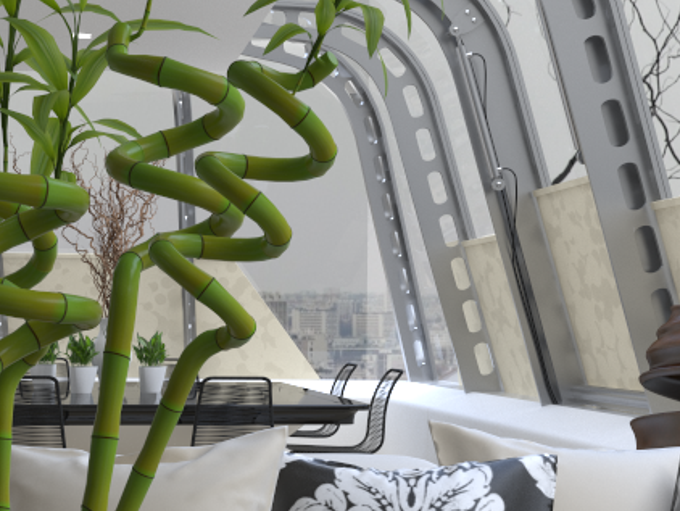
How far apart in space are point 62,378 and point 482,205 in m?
3.31

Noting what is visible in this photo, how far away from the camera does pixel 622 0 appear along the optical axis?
644 centimetres

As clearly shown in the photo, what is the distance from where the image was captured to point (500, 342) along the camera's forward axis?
9330 mm

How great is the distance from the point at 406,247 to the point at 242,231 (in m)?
1.31

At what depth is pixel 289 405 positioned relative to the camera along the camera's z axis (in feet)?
23.6

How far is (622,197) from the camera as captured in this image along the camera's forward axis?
653 cm

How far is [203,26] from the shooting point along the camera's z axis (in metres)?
8.44

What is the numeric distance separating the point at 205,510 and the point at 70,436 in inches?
199

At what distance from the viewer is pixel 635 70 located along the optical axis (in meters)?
6.49

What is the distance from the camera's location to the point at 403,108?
9.54m

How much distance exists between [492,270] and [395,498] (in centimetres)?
660

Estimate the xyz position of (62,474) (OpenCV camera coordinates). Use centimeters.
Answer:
(-50, 39, 253)

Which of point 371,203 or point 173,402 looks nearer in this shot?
point 173,402

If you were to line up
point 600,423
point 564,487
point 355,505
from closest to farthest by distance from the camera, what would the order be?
point 355,505
point 564,487
point 600,423

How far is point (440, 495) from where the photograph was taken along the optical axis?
2.55 meters

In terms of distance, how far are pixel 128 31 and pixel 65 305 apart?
0.29 meters

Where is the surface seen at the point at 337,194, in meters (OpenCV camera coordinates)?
(-0.02, -0.47, 11.24)

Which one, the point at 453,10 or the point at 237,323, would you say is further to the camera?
the point at 453,10

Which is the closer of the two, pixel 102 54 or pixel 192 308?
pixel 102 54

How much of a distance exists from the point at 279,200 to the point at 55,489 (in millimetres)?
8820

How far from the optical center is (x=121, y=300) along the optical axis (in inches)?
43.0

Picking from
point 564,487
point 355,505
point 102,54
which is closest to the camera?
point 102,54

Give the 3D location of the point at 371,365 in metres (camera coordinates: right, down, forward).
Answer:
(0.25, 0.89, 11.56)
